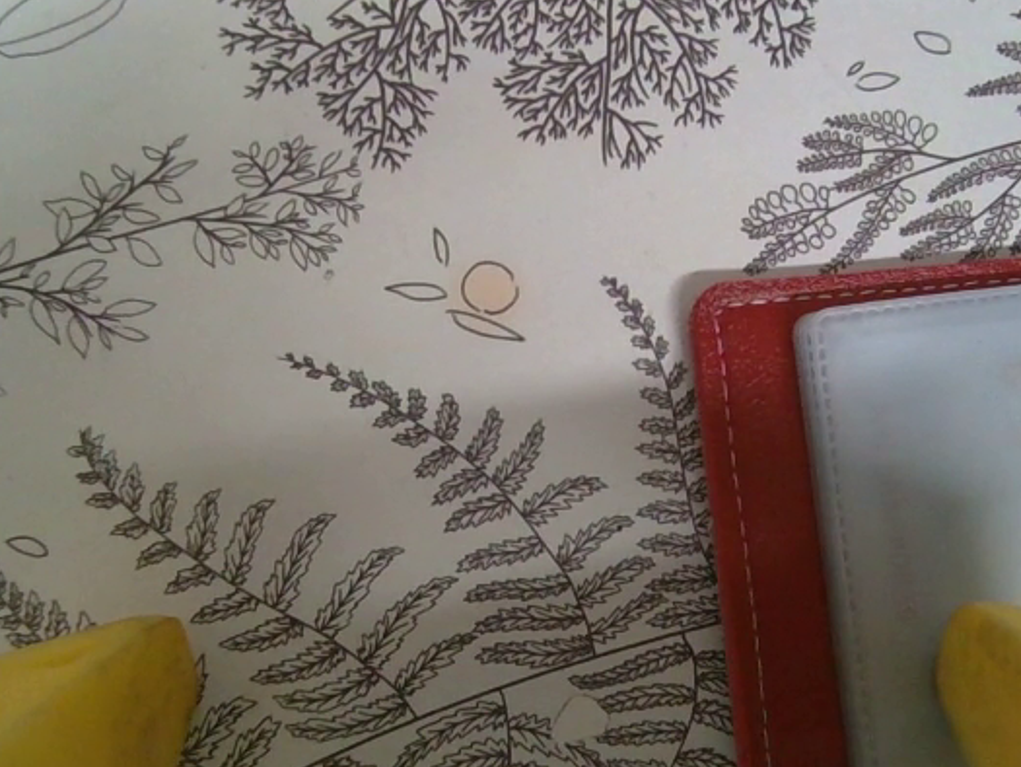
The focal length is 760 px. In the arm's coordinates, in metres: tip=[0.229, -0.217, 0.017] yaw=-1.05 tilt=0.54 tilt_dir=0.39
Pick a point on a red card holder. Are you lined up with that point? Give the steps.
Red card holder: pixel (773, 586)
Spot straight below the gripper: (563, 634)
Error right in the image ~ 0.027 m
Error up in the image ~ 0.007 m
Image right, in the arm's axes = (cos(yaw), sin(yaw)) = (cos(-1.05), sin(-1.05)) = (0.498, -0.867)
Image up, in the arm's axes = (-sin(yaw), cos(yaw)) = (0.867, 0.498)
Move = error right * image right + error up * image up = 0.027 * (0.498, -0.867) + 0.007 * (0.867, 0.498) = (0.020, -0.020) m
New position = tip + move = (0.229, -0.217) + (0.020, -0.020) = (0.249, -0.237) m
Length of the move = sqrt(0.020**2 + (-0.020)**2) = 0.028 m
Lined up (within 0.02 m)? 0.028 >= 0.02, so no
